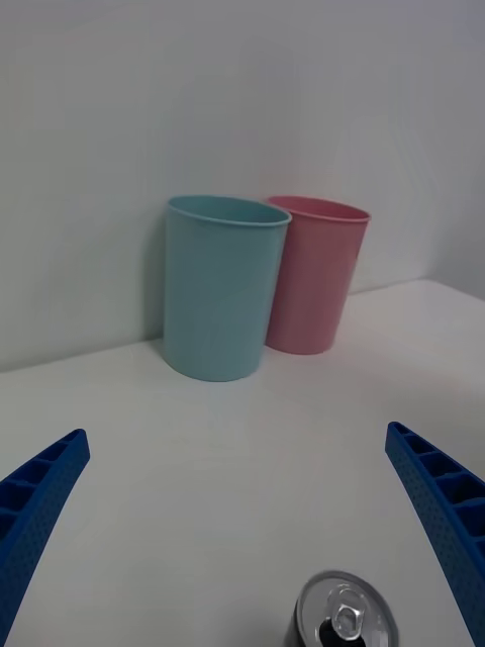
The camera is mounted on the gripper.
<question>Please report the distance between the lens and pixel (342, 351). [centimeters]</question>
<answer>~67.8 centimeters</answer>
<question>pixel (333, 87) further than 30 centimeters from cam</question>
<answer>yes</answer>
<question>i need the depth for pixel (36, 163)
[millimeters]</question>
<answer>~439 millimeters</answer>
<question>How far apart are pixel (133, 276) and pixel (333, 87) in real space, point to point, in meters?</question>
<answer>~0.434 meters</answer>
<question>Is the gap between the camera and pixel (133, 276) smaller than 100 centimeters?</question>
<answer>yes</answer>
